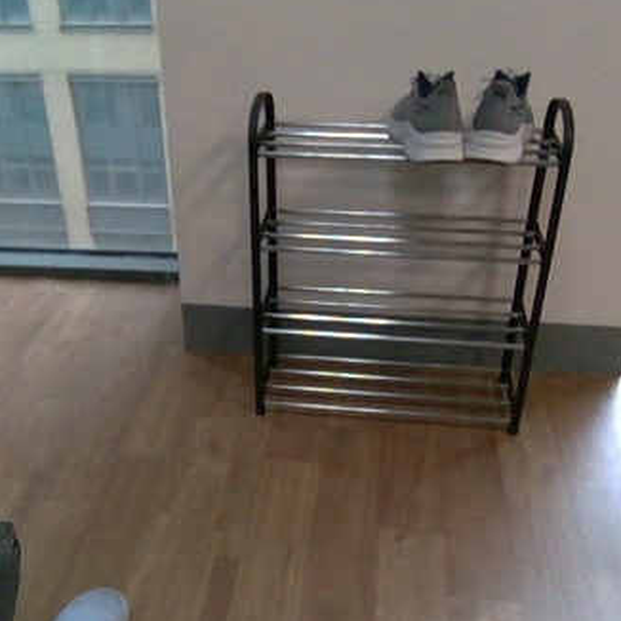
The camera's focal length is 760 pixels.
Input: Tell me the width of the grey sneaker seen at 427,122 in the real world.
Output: Roughly 11.1 centimetres.
